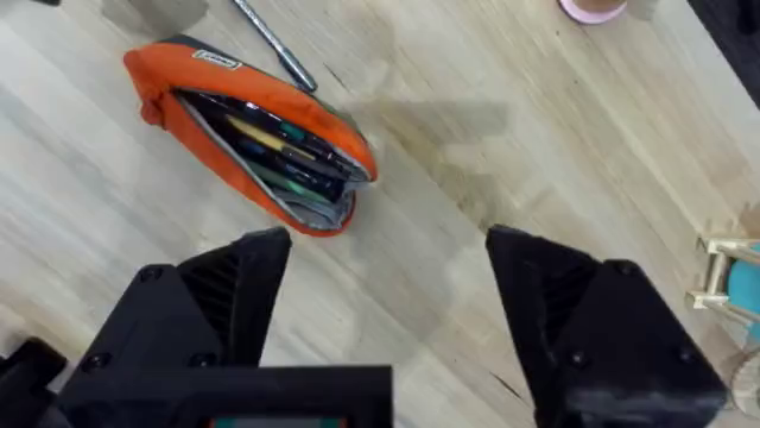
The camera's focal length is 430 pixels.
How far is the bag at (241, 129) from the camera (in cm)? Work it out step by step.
Physical span ≈ 9.4 cm
Opposite edges: (216, 172), (274, 77)
Apparent span = √((274 − 216)² + (172 − 77)²) = 111 px
Depth = focal length × physical span ÷ apparent span = 430 × 9.4 ÷ 111 = 36.4 cm
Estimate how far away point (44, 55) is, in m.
0.397
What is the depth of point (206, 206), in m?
0.440
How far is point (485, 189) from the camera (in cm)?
46.4
